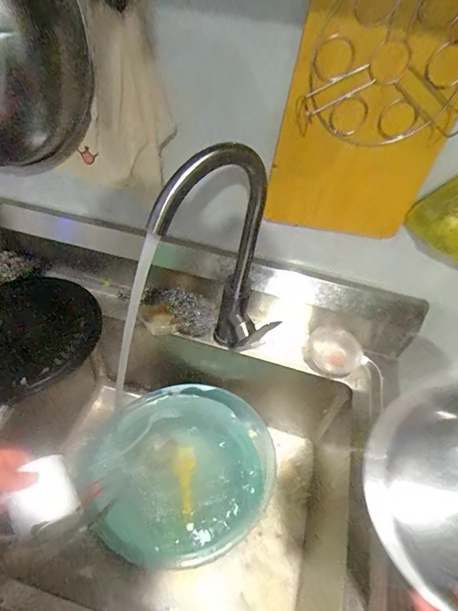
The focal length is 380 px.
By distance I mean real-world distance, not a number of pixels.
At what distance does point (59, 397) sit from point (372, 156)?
2.233 ft

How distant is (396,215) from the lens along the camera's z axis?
0.53 meters

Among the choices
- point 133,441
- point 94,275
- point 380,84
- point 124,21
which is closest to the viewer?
point 380,84

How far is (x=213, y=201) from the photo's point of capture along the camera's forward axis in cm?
59.6

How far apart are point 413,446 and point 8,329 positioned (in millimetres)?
607

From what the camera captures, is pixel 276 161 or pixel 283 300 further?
pixel 283 300

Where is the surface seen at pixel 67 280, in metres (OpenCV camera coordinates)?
(-0.300, -0.044, 0.689)

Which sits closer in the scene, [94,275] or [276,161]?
[276,161]

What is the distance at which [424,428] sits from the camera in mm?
414

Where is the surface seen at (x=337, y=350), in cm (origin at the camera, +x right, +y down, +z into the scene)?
(18.1, 8.0, 64.5)

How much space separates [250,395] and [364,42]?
0.59 meters

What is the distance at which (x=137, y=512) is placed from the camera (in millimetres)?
541

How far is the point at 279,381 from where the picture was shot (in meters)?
0.76

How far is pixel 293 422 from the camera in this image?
2.524 ft

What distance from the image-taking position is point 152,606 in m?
0.53

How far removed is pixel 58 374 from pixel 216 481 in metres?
0.30

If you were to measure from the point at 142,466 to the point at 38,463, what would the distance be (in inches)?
9.99

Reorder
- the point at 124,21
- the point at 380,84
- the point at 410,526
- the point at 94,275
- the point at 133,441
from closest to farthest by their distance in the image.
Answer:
1. the point at 410,526
2. the point at 380,84
3. the point at 124,21
4. the point at 133,441
5. the point at 94,275

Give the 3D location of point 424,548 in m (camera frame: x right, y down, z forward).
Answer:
(0.201, 0.253, 0.383)

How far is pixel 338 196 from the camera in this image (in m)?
0.52

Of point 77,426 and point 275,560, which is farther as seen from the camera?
point 77,426

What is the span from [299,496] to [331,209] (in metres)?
0.50

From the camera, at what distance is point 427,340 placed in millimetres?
652
